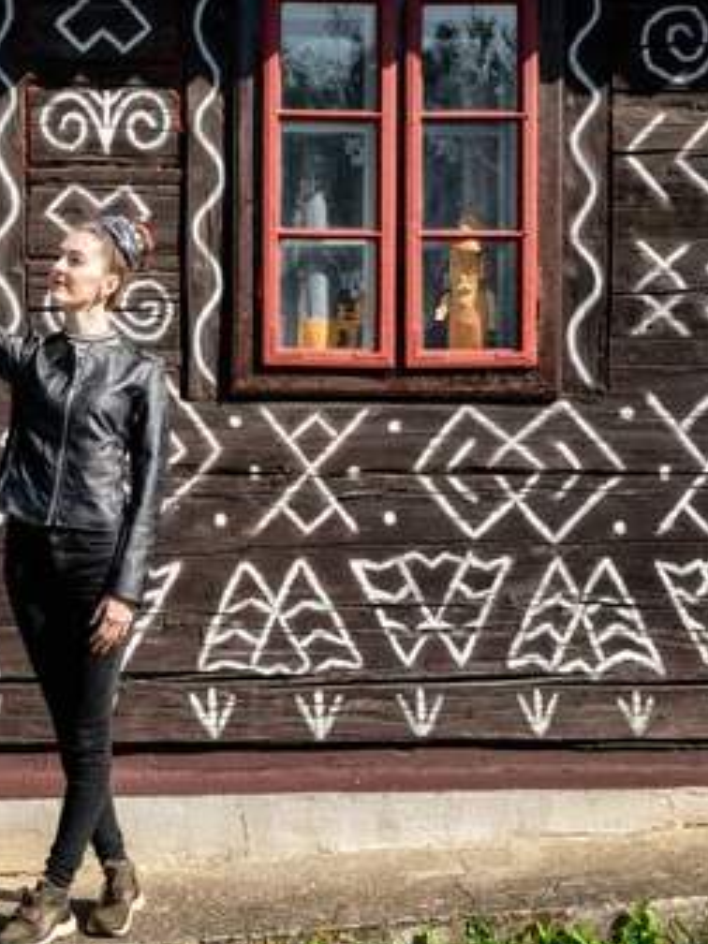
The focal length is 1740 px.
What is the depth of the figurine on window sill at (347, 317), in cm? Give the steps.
Opposite edges: (347, 287), (350, 349)
Actual span ≈ 21.5 cm
Span in the image = √((350 − 347)² + (349 − 287)²) = 62 px
Depth = focal length × actual span ÷ span in the image = 1740 × 21.5 ÷ 62 = 603.4 cm
